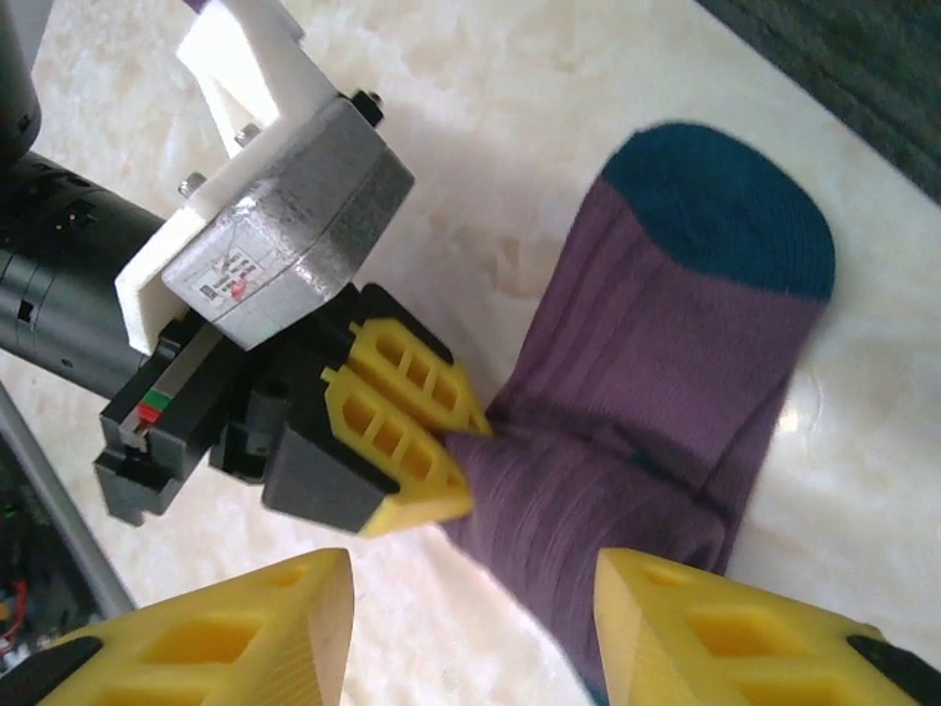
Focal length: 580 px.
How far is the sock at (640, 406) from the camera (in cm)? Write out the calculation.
Actual span ~ 14.6 cm
Edge pixels: (527, 606), (777, 168)
Apparent span = sqrt((777 - 527)**2 + (606 - 168)**2) = 504 px
Distance from the camera = focal length * actual span / apparent span = 580 * 14.6 / 504 = 16.8 cm
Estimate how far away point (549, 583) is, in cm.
15.0
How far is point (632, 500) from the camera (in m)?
0.15
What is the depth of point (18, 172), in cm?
15.5
